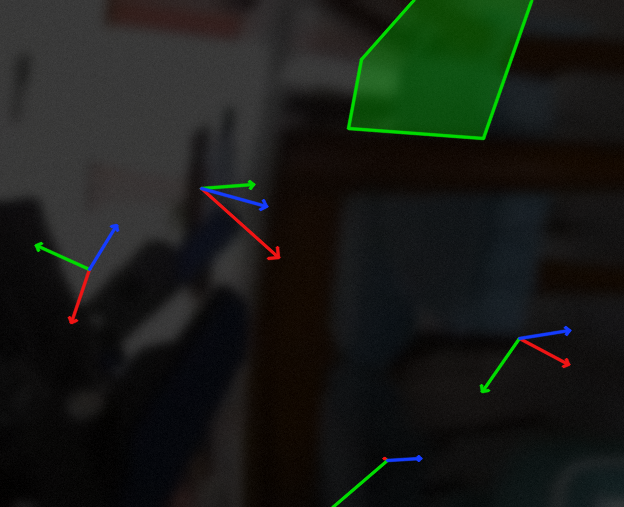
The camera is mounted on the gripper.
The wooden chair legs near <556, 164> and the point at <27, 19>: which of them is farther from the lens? The point at <27, 19>
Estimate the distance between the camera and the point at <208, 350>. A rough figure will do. ~10 cm
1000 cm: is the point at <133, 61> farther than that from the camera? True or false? False
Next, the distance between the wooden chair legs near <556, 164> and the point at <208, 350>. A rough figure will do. ~45 cm
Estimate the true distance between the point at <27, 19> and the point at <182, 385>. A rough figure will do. ~492 cm
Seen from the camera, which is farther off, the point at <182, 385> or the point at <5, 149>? The point at <5, 149>
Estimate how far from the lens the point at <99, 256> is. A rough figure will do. ~583 cm
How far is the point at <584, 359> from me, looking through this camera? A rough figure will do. ~105 cm
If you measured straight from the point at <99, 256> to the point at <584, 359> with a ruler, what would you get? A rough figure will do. ~561 cm
